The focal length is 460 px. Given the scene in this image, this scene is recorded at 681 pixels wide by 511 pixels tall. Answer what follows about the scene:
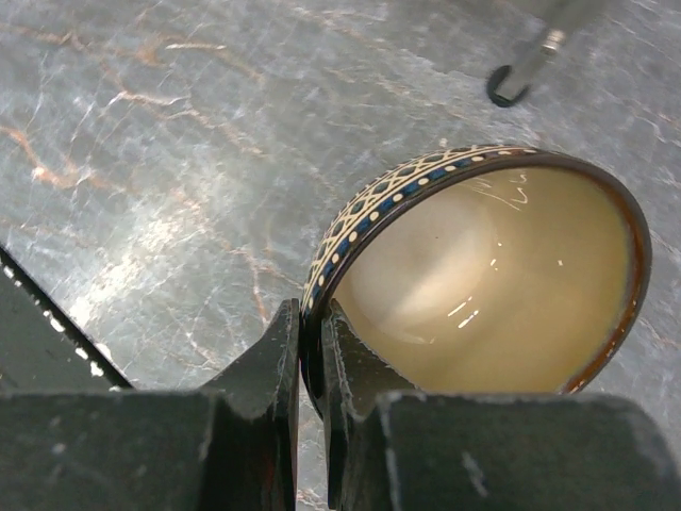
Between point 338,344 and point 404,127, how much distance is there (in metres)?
0.197

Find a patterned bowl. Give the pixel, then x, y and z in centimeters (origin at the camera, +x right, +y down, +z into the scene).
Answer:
[497,277], at (5.7, 0.8, 17.1)

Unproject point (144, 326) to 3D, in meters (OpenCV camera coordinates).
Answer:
(-0.110, 0.040, 0.252)

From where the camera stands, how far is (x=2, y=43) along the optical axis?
0.842 ft

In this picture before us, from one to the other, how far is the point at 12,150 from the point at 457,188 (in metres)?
0.250

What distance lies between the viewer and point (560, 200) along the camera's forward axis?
0.147 meters

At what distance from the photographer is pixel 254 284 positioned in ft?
0.848

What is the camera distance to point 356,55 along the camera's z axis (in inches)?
10.70

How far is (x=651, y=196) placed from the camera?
28.0cm

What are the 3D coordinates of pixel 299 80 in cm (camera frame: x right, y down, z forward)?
(-2.4, -10.3, 26.8)

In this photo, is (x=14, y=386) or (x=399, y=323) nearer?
(x=399, y=323)

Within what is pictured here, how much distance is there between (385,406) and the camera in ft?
0.112

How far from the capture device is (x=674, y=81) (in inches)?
11.25

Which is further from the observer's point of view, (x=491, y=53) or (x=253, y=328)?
(x=491, y=53)

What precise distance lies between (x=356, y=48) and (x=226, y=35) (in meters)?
0.077

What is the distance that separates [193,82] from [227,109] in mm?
26

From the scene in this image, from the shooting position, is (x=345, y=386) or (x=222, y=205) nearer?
(x=345, y=386)

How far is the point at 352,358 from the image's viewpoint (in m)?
0.094
